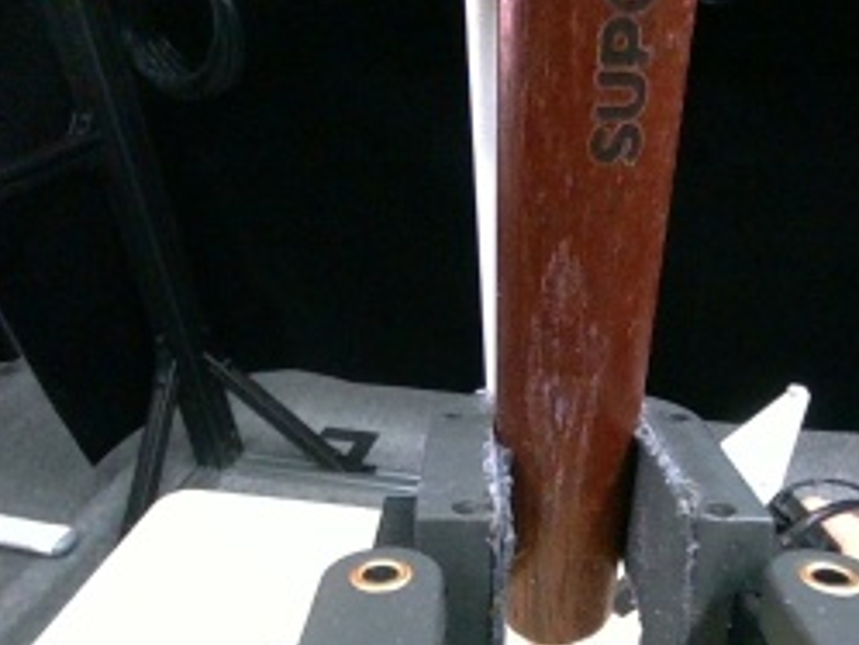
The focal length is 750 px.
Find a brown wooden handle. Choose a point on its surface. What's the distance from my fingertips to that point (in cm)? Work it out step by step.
Where the fingertips would meet: pixel (557, 460), depth ≈ 11.4 cm
Brown wooden handle: pixel (591, 50), depth ≈ 7.1 cm
Forward = object depth - fingertip depth = 7.1 - 11.4 = -4.3 cm
Right of the fingertips ≈ 0.0 cm
Down from the fingertips ≈ -4.2 cm
Straight-line distance = √(forward² + right² + down²) = √((-4.3)² + 0.0² + (-4.2)²) = 6.0 cm
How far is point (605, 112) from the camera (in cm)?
7.3
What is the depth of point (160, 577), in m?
0.57
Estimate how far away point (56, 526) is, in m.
1.59
